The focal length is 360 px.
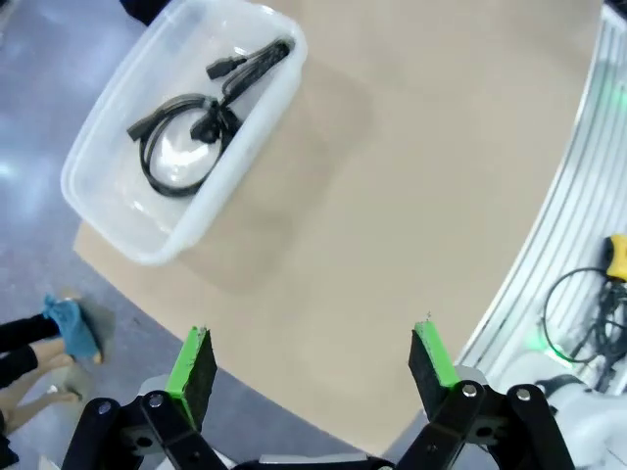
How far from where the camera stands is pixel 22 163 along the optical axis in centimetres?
155.3

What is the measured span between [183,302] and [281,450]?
1.216 meters

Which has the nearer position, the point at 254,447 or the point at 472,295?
the point at 472,295

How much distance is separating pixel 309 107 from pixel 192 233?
0.229 metres

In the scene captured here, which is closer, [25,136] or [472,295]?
[472,295]

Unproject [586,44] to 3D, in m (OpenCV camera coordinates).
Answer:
(0.476, -0.343, 0.413)

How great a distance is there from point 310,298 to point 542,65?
50.6cm

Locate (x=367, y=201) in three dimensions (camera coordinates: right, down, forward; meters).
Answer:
(0.071, -0.052, 0.455)

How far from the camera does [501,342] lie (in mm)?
574

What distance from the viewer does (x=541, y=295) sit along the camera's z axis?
0.565 m

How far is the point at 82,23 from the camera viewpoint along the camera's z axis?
4.949 feet

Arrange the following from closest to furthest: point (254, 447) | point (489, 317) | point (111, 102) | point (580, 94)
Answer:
1. point (111, 102)
2. point (580, 94)
3. point (489, 317)
4. point (254, 447)

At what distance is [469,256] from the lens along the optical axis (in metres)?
0.441

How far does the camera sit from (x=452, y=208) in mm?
444

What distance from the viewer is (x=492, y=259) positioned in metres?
0.438

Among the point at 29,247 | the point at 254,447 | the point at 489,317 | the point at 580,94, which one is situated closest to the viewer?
the point at 580,94

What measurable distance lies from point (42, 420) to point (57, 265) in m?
1.051

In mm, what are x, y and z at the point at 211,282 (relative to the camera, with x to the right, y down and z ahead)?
(-141, 57, 477)

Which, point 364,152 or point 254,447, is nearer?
point 364,152

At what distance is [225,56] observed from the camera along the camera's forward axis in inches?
18.37

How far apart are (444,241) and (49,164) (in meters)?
1.974

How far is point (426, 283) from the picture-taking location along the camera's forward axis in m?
0.447

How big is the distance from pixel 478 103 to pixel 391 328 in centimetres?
33.6
